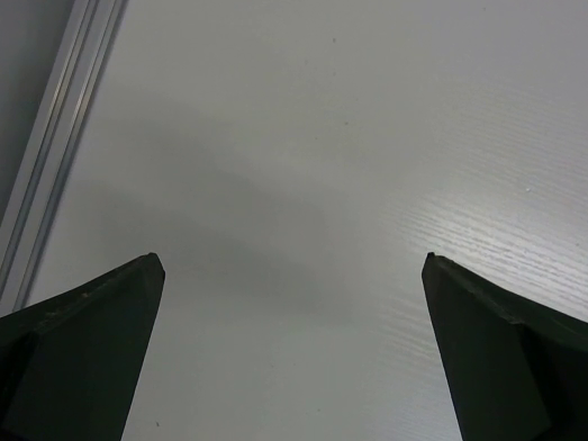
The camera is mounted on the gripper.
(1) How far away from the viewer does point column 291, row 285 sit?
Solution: 27.9 centimeters.
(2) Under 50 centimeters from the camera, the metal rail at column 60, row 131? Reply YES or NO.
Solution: YES
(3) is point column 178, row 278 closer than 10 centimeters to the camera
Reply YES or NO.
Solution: NO
